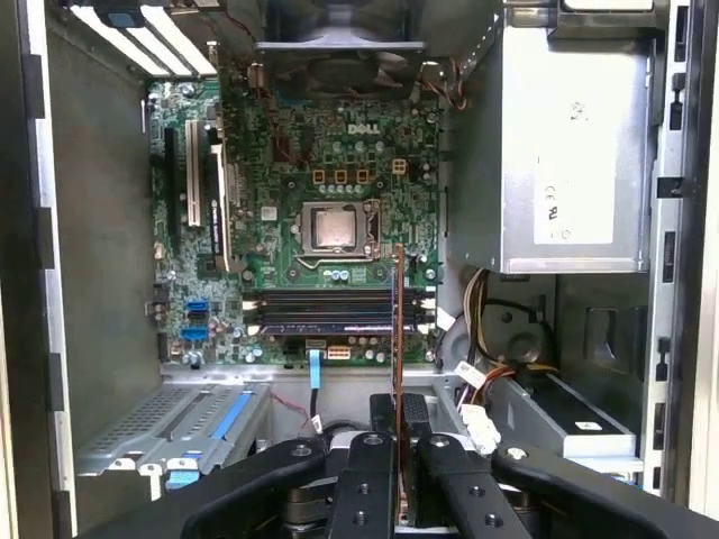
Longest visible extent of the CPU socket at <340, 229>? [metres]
It measures roughly 0.070 m.

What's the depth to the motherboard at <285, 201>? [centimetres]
38.0 cm, roughly.

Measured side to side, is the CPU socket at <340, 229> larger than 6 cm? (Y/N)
N.

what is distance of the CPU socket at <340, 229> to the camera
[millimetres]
377 mm.

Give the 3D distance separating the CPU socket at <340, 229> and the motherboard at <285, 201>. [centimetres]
About 5.3 cm.

